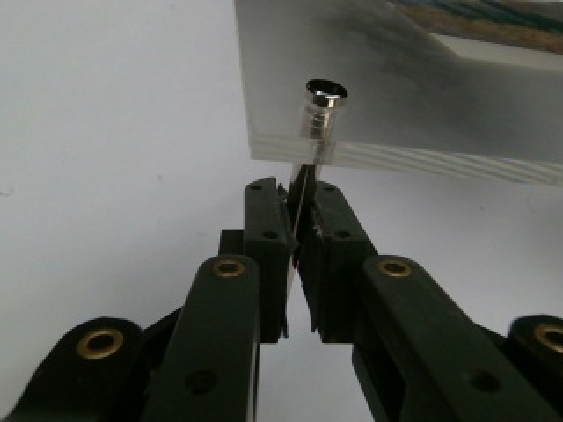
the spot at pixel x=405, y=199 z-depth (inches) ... 7.7
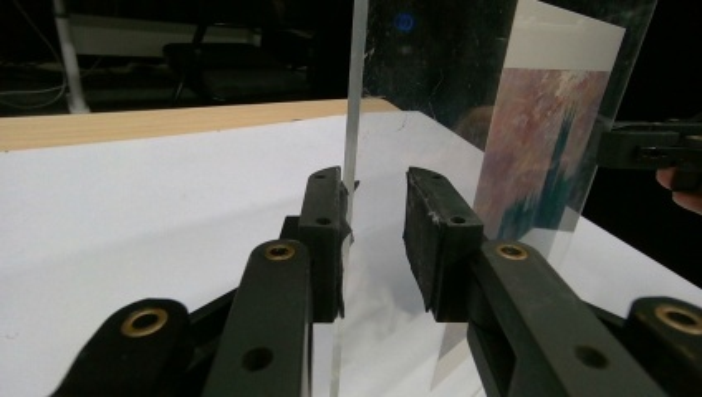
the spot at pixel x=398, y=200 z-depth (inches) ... 4.2
